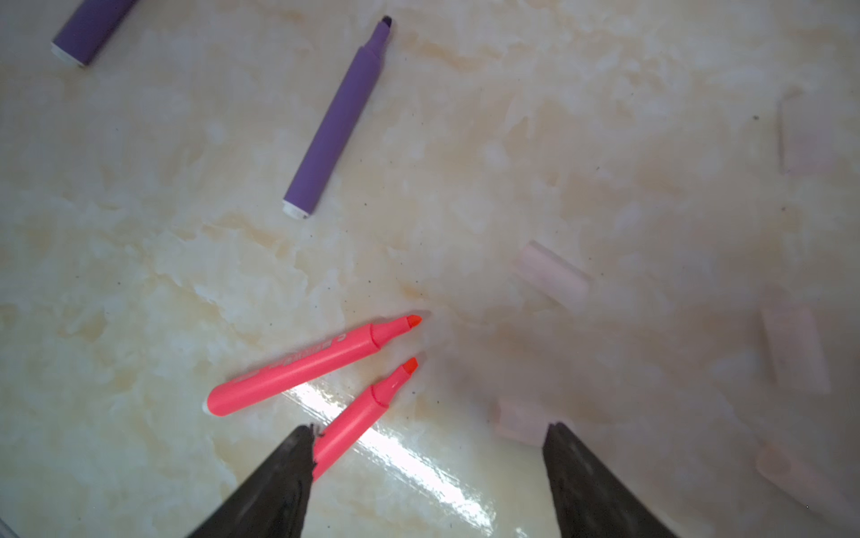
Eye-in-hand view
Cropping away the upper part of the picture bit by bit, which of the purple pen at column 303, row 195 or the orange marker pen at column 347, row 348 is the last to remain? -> The orange marker pen
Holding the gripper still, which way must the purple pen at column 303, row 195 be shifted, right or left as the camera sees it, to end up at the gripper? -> Right
